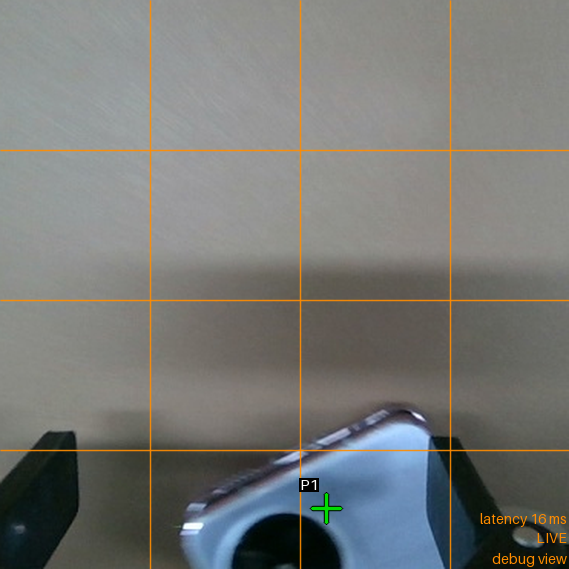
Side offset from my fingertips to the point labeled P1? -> 20 mm right
